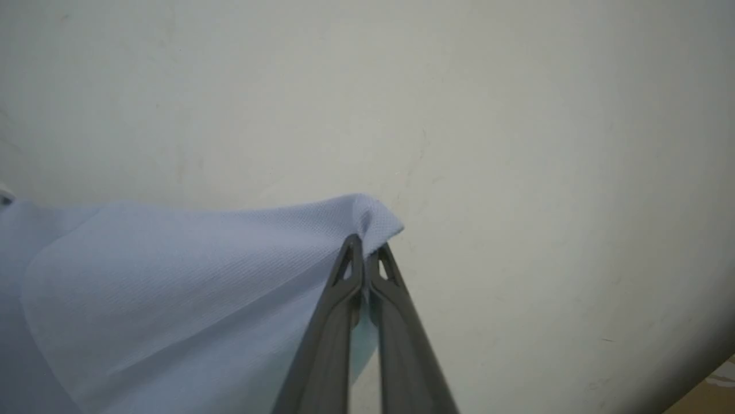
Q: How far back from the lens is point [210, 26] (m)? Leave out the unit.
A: 0.262
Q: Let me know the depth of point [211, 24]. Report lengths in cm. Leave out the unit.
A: 26.1
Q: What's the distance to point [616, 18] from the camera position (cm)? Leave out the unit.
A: 28.6
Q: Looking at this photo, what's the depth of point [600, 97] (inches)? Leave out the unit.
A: 12.4
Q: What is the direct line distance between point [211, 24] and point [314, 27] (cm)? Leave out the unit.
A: 9.7
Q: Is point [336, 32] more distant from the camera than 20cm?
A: yes
